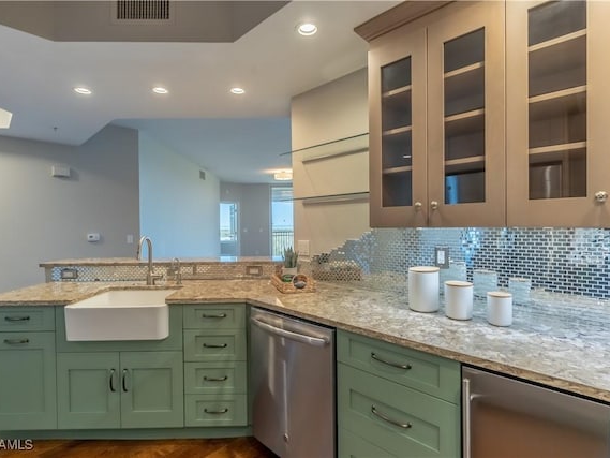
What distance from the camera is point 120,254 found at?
4325 millimetres

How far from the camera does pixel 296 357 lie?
1.62 metres

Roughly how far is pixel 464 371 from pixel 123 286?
7.10 feet

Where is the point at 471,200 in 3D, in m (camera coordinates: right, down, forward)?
(0.67, -0.12, 1.37)

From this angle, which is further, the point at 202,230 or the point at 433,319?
the point at 202,230

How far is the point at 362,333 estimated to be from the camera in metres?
1.35

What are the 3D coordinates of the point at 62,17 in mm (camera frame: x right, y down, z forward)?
(-1287, -1122, 1781)

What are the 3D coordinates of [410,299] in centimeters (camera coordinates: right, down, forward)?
(50, 34, 161)

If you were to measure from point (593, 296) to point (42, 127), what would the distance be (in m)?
4.47

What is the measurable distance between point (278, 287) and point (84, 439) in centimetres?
147

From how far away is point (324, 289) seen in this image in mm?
2110

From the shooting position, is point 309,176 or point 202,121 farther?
point 202,121

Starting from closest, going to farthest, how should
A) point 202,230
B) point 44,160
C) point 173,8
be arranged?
1. point 173,8
2. point 44,160
3. point 202,230

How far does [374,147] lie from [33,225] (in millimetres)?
4190

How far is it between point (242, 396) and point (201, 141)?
4082 mm

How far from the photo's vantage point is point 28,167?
3.86 m

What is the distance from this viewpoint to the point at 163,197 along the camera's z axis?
17.4 ft

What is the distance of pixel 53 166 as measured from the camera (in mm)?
3996

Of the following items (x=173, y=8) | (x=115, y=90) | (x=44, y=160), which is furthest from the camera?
(x=44, y=160)

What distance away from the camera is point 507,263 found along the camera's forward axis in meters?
1.57

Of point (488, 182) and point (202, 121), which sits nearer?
point (488, 182)

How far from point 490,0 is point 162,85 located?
6.57 feet

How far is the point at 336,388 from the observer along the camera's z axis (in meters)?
1.47
